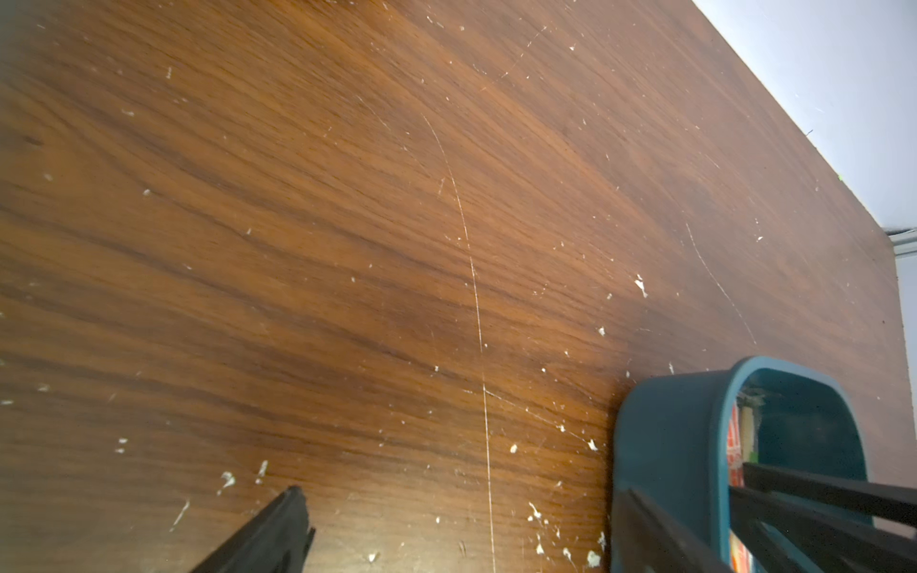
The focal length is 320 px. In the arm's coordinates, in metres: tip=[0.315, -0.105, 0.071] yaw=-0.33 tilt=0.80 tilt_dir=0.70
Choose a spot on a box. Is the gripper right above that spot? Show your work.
Box: at (659, 446)
Going straight down, the gripper lands at: (401, 452)
Offset right in the image ≈ 0.122 m
Offset up in the image ≈ -0.002 m
Image right, in the arm's axes = (cos(yaw), sin(yaw)) = (cos(-0.33), sin(-0.33)) = (0.946, -0.324)
Image up, in the arm's axes = (-sin(yaw), cos(yaw)) = (0.324, 0.946)
Move = offset right × image right + offset up × image up = 0.122 × (0.946, -0.324) + (-0.002) × (0.324, 0.946) = (0.115, -0.041) m
Goal = tip + move = (0.315, -0.105) + (0.115, -0.041) = (0.430, -0.146) m
Distance to move = √(0.115² + (-0.041)²) = 0.122 m
Lined up (within 0.02 m)? 0.122 ≥ 0.02, so no
